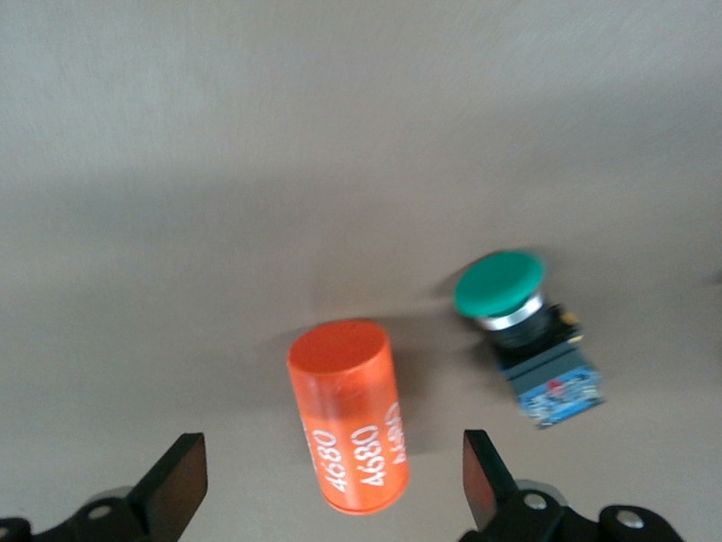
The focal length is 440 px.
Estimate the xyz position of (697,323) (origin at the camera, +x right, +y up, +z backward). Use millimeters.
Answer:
(159, -23, -207)

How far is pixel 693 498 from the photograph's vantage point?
0.814ft

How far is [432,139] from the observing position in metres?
0.178

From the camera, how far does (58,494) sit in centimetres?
26.4

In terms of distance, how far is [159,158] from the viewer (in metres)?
0.185

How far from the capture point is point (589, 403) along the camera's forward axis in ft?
0.644

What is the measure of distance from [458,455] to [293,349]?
0.116m

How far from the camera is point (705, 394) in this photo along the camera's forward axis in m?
0.222

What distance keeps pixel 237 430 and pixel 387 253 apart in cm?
13.2

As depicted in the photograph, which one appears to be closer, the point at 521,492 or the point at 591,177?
the point at 521,492

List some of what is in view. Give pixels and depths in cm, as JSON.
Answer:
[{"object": "green-capped button", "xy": [521, 328], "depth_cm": 18.3}, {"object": "orange numbered cylinder", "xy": [348, 416], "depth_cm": 18.7}, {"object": "worktop", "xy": [226, 169], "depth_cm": 18.6}]

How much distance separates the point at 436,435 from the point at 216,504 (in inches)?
5.55

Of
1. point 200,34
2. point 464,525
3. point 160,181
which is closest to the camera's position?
point 200,34

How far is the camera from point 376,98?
173 millimetres

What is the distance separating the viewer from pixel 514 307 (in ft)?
0.586

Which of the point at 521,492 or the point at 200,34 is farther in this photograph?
the point at 200,34

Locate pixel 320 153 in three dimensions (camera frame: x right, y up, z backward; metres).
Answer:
(-0.018, 0.051, -0.182)

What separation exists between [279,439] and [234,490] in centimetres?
5.0
